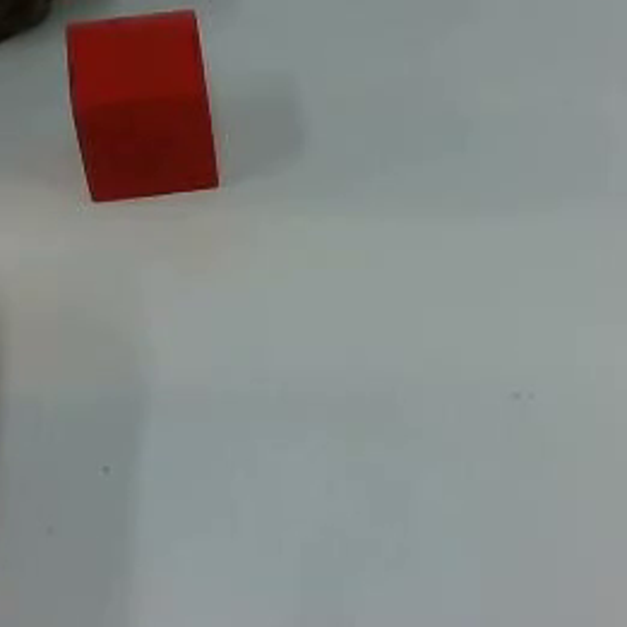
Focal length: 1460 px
**So how long's the red cube in millimeters? Roughly is fine. Format: JSON**
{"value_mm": 67}

**Quick check: width of the red cube in millimeters? Roughly is fine. Format: JSON**
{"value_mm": 47}

**What's the camera depth reading for the red cube in millimeters? Roughly is fine. Format: JSON**
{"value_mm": 533}

